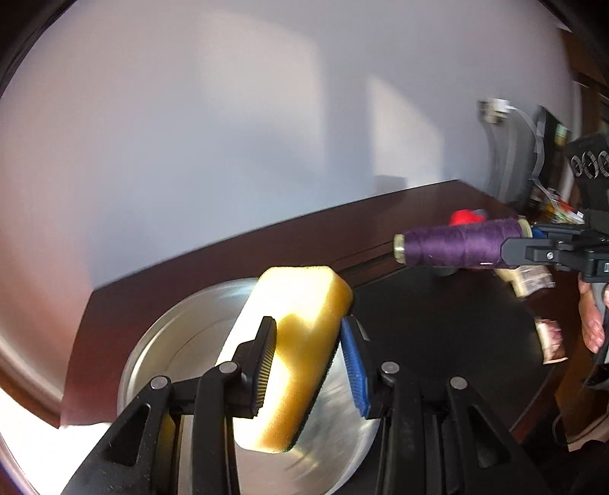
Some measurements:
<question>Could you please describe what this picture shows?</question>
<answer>A gripper holds a sponge over a round metal container on a dark table, while another gripper on the right holds a spool of thread.</answer>
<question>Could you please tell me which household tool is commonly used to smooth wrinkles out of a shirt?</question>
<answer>An iron</answer>
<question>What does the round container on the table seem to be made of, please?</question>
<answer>It seems to be made of shiny metal.</answer>
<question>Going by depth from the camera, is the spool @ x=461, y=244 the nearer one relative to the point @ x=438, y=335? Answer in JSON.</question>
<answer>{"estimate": true}</answer>
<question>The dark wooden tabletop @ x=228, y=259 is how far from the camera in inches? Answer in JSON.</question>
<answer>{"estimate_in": 17.2}</answer>
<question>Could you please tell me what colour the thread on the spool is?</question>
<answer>Purple</answer>
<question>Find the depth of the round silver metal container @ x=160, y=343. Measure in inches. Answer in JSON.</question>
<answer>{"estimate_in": 9.2}</answer>
